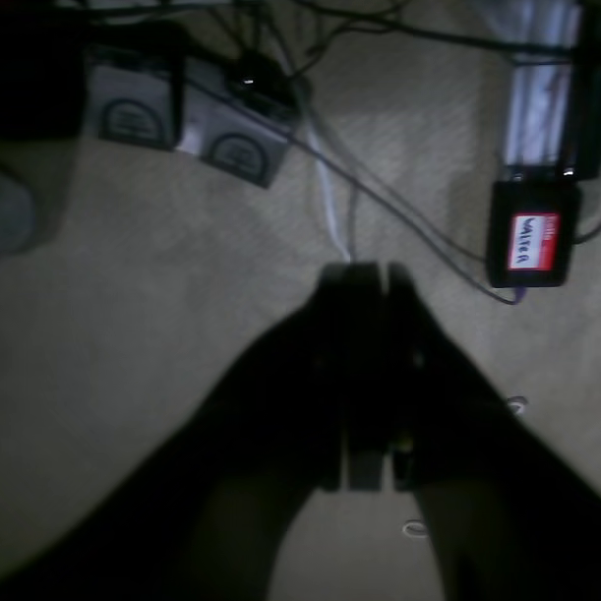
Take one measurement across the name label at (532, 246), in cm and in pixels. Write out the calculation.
Actual size ≈ 6.4 cm
Opposite edges: (529, 269), (537, 214)
Apparent size = √((537 - 529)² + (269 - 214)²) = 56 px
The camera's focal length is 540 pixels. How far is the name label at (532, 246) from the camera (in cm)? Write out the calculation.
Distance from the camera = focal length × actual size / apparent size = 540 × 6.4 / 56 = 61.7 cm
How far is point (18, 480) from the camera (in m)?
1.021
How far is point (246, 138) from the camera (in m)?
0.598
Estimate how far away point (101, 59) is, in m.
0.546
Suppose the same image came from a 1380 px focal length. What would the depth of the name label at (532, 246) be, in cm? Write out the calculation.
Distance from the camera = focal length × actual size / apparent size = 1380 × 6.4 / 56 = 157.7 cm
